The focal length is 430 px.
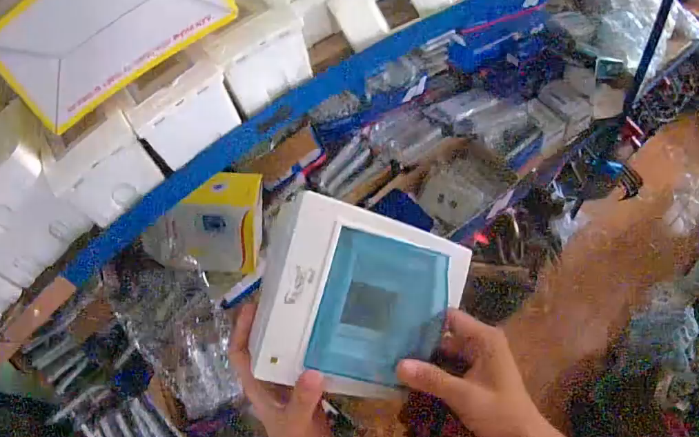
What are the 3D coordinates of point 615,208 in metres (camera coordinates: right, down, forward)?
(1.087, -0.083, 1.504)

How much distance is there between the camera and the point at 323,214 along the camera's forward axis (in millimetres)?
305

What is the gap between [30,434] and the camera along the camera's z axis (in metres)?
0.567

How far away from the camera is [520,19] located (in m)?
0.915

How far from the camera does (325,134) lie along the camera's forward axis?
0.827 m

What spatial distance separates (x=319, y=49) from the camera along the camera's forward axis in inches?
14.69

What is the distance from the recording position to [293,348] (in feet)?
0.964

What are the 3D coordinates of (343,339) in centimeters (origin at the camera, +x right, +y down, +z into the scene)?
(-0.5, 9.2, 31.5)

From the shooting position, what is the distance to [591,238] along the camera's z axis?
1.483m

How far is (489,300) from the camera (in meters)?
1.395

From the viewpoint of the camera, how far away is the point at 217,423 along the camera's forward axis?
26.65 inches

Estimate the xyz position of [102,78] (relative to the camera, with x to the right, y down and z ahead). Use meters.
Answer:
(-0.160, -0.099, 0.237)
